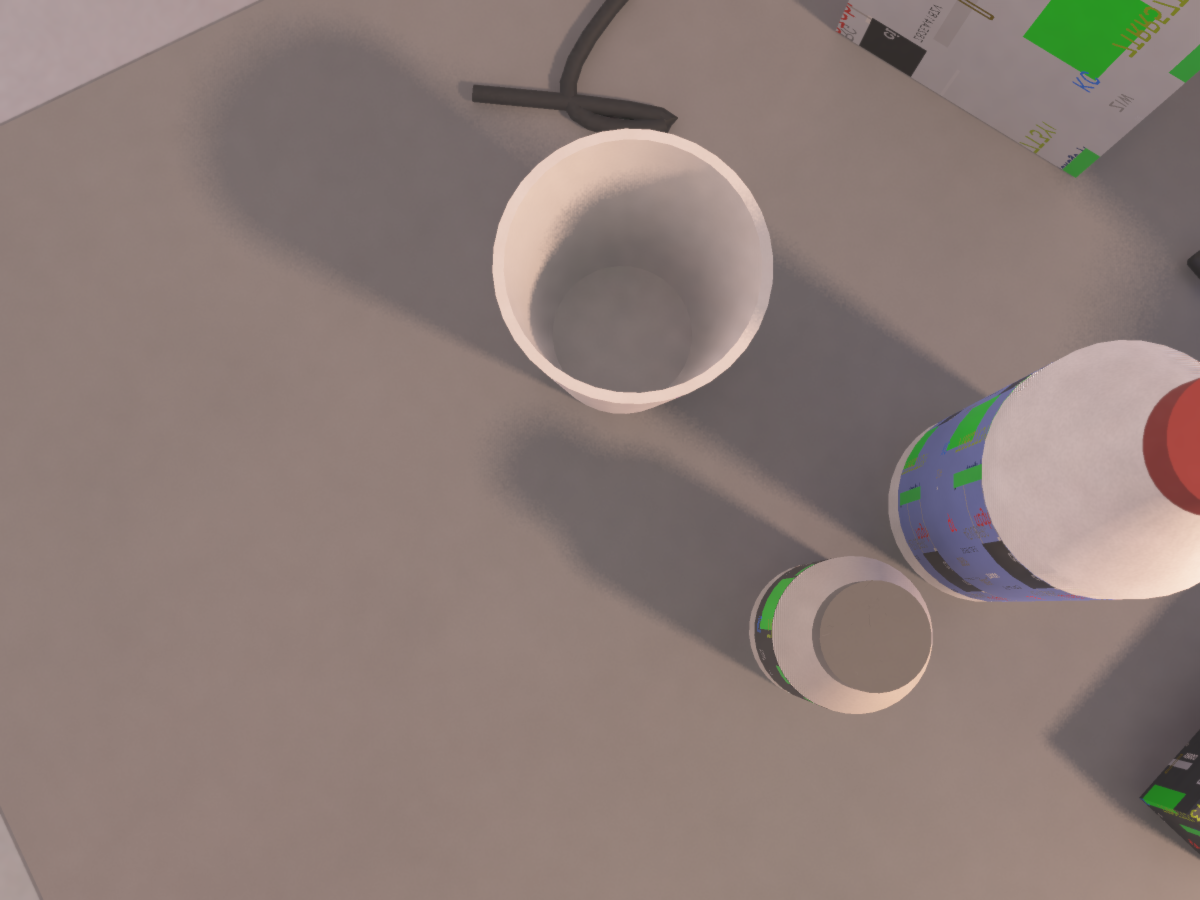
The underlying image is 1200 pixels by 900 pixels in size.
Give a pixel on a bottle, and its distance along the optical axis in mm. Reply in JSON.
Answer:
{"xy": [842, 633], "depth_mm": 386}

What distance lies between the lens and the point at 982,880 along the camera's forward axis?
47.5 centimetres

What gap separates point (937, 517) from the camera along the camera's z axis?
1.390ft

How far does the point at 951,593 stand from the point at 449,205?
214 mm

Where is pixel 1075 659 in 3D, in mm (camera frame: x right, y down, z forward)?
(159, 70, 483)

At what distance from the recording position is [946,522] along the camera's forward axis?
0.42m

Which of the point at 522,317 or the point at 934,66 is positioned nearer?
the point at 522,317

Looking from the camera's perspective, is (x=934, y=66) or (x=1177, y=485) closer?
(x=1177, y=485)

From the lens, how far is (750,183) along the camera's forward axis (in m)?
0.50

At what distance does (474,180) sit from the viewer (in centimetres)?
49.8

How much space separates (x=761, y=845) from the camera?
47.5cm

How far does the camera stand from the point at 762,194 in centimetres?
49.9

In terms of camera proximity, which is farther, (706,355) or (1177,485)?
(706,355)

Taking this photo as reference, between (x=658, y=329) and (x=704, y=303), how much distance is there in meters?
0.03

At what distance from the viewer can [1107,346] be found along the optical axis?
356 millimetres

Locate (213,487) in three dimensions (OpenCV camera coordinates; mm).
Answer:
(-130, 13, 485)

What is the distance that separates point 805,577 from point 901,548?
3.12 inches

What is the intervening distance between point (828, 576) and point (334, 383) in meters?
0.18
